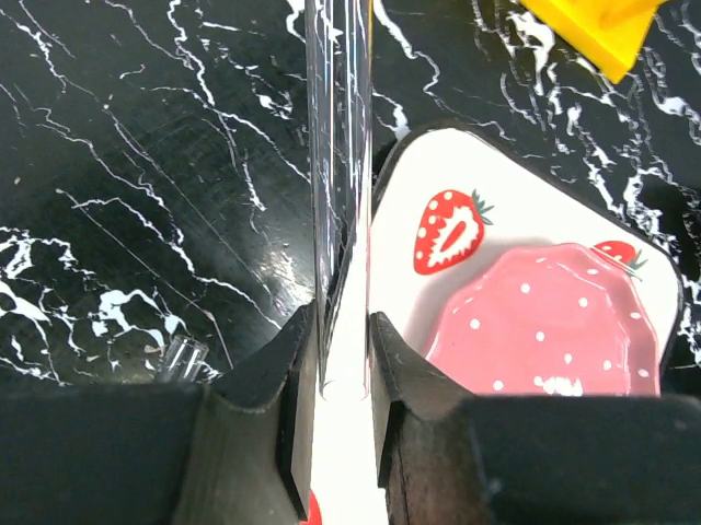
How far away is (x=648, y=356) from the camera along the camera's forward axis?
30.2 cm

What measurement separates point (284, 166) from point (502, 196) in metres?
0.143

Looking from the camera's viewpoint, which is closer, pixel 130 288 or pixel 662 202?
pixel 130 288

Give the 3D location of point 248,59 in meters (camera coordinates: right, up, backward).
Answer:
(-0.057, 0.114, -0.233)

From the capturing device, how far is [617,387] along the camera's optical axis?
30.8 cm

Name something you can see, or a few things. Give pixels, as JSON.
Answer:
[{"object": "thin glass tube", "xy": [340, 164]}]

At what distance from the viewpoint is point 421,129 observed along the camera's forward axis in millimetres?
248

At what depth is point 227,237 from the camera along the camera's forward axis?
9.15 inches

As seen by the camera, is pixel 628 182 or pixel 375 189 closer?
pixel 375 189

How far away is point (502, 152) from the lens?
0.265m

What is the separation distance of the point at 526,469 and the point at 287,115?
238 mm

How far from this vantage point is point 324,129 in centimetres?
12.6

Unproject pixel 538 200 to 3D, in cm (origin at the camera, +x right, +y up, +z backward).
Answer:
(12.4, 4.4, -28.4)

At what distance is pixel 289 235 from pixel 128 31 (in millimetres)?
131

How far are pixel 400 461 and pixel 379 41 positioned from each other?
0.828 ft

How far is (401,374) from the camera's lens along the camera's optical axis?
9.0 cm

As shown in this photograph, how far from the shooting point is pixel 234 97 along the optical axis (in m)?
0.231

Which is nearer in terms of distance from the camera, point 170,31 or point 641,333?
point 170,31
